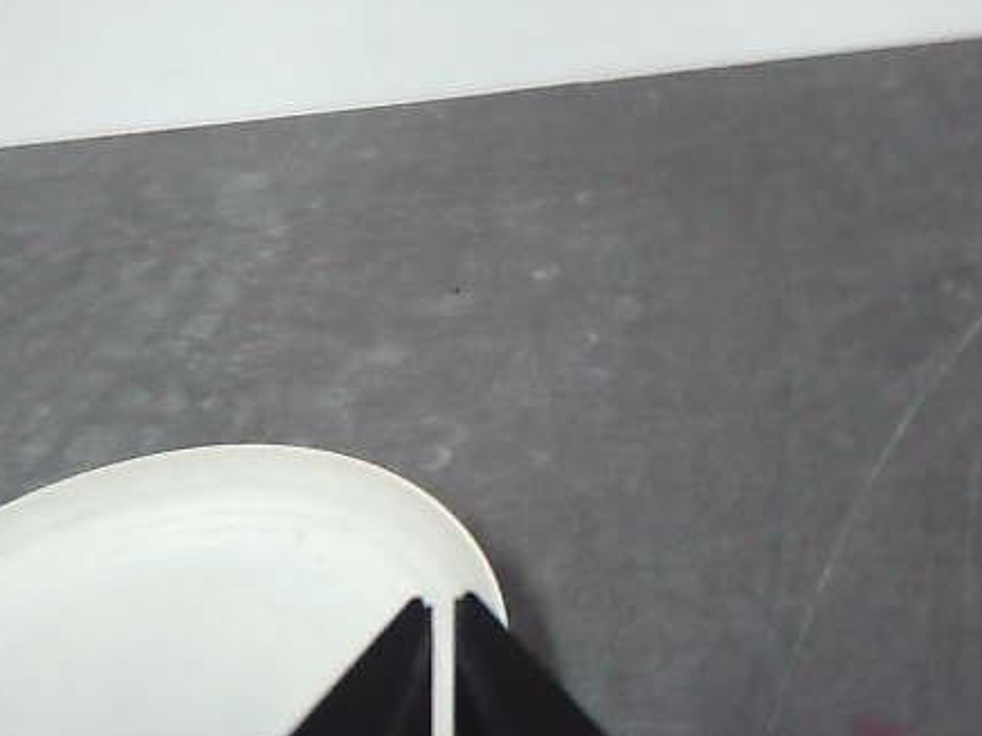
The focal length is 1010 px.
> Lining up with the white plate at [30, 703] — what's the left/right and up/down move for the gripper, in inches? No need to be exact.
The offset is 4 inches to the left and 4 inches down.
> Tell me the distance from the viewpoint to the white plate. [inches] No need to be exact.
Roughly 11 inches.
